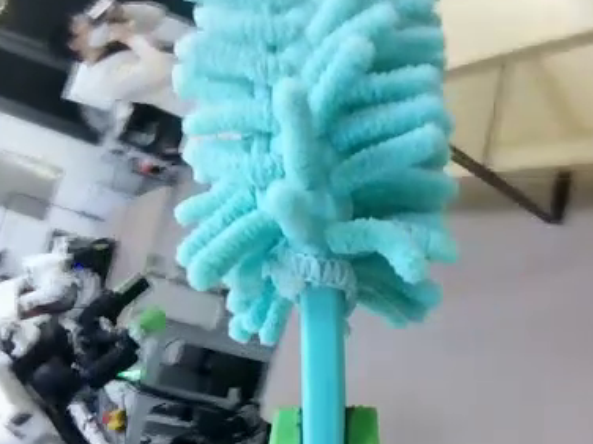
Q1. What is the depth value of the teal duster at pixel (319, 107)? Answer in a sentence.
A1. The camera sees the teal duster at pixel (319, 107) at a depth of 4.6 inches.

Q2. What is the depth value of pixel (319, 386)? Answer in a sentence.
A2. The camera sees pixel (319, 386) at a depth of 4.7 inches.

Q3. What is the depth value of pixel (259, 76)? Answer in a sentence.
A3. The camera sees pixel (259, 76) at a depth of 4.9 inches.

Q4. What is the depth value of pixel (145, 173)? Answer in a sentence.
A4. The camera sees pixel (145, 173) at a depth of 231.7 inches.

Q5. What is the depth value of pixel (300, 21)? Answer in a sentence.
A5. The camera sees pixel (300, 21) at a depth of 4.9 inches.

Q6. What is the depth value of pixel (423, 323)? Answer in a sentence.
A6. The camera sees pixel (423, 323) at a depth of 33.1 inches.

